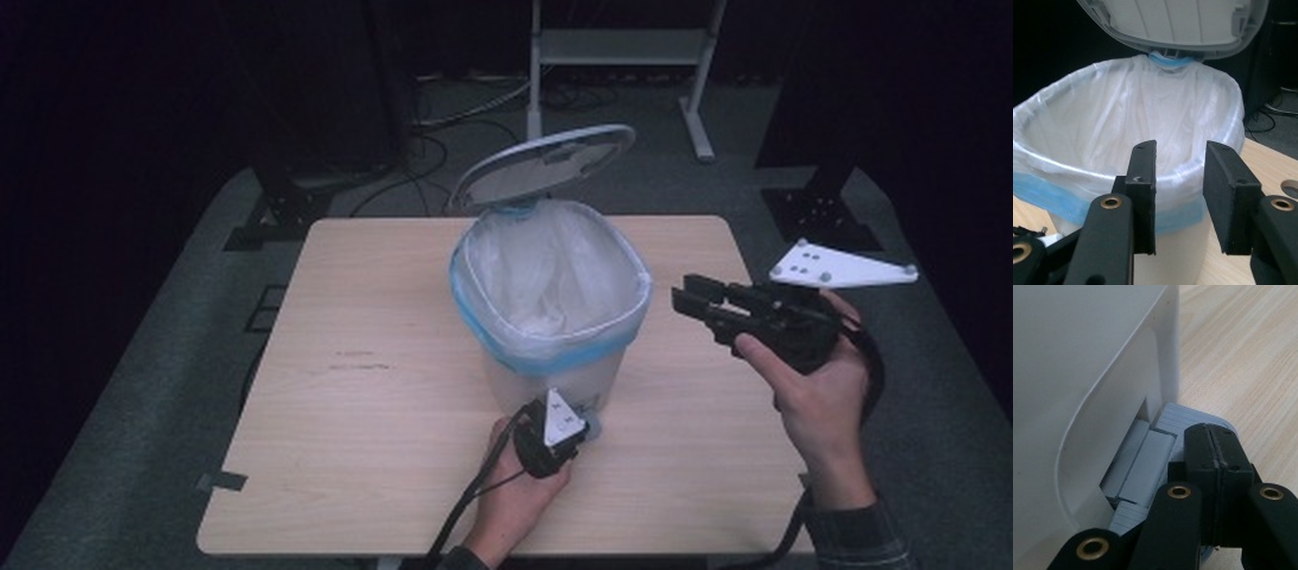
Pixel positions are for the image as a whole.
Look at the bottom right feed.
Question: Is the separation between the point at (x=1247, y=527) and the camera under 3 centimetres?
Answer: no

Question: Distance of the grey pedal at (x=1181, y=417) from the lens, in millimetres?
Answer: Roughly 116 millimetres.

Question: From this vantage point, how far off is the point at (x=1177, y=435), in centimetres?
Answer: That's 11.0 centimetres.

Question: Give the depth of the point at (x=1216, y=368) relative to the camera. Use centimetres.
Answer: About 16.8 centimetres.

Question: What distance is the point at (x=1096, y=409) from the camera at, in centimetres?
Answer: Close to 7.4 centimetres.

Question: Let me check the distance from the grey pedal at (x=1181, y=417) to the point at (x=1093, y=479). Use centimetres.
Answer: ~4.9 centimetres

